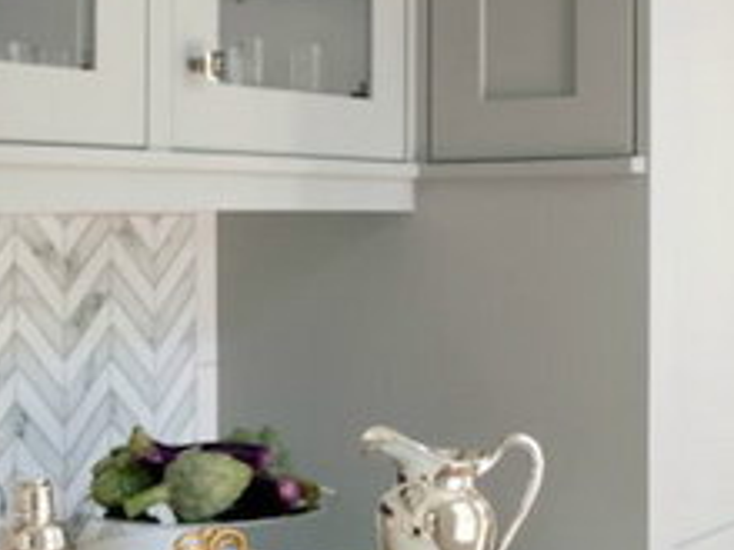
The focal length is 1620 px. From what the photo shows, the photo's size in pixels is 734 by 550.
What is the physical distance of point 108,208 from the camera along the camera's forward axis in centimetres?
169

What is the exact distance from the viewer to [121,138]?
1.69 metres

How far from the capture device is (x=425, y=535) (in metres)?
1.81

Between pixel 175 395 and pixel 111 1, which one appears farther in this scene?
pixel 175 395

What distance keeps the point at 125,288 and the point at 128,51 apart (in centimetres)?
60

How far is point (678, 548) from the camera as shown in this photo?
2017 millimetres

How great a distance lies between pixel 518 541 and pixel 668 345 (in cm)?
32

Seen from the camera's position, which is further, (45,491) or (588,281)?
(588,281)

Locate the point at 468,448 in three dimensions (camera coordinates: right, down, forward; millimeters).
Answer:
(132, 225, 2104)

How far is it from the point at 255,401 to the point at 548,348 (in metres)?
0.51

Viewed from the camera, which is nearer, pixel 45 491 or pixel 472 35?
pixel 45 491

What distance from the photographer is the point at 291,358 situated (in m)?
2.31

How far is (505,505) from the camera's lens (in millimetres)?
2054

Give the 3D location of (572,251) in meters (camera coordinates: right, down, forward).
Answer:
(0.25, -0.03, 2.00)

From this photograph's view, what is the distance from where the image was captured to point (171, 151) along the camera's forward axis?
1.75 meters

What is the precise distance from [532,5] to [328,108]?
29cm

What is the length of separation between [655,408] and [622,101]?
370 mm

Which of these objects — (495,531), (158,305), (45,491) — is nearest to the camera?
(45,491)

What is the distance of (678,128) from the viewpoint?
6.54 ft

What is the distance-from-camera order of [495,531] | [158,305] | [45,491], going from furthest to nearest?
[158,305], [495,531], [45,491]

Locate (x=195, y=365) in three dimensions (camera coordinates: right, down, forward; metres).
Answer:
(-0.25, 0.13, 2.35)

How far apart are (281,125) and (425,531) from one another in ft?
1.65

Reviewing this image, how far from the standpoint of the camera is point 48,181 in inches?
64.0
